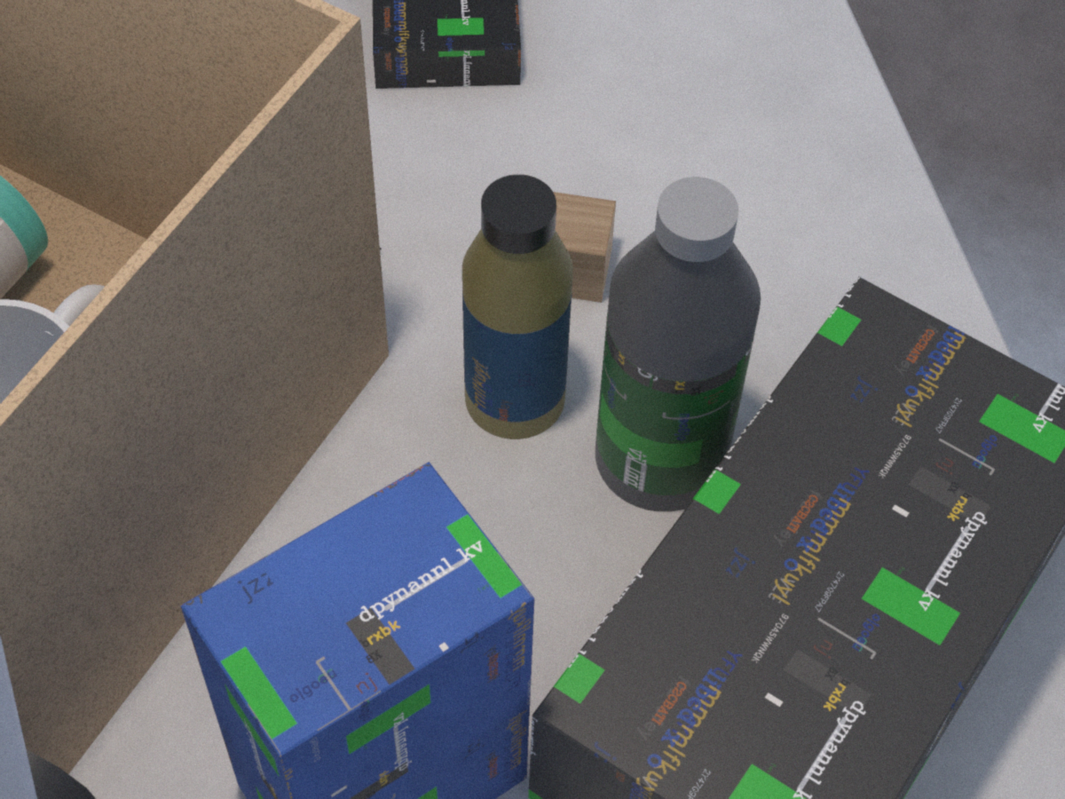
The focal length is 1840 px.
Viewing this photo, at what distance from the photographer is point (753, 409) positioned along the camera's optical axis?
0.843 meters

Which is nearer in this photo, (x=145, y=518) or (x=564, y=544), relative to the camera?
(x=145, y=518)

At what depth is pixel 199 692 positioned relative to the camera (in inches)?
30.05

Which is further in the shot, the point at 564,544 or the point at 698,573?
the point at 564,544

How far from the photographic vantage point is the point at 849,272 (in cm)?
88.6

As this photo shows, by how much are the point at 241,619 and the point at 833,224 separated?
16.44 inches

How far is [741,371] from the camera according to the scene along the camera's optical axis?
29.19 inches

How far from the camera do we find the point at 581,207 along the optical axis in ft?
2.812

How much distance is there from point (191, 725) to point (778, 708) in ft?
0.806

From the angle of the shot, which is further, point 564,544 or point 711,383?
point 564,544

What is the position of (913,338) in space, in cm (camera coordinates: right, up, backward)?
(15.7, 2.5, -76.0)

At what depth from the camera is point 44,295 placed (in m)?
0.867

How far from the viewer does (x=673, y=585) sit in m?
0.697

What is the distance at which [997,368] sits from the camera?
2.469 ft

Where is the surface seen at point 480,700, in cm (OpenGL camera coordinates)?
(-1.8, -10.6, -64.7)

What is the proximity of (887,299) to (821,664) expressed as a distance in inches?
6.75

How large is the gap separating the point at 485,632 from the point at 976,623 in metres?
0.201
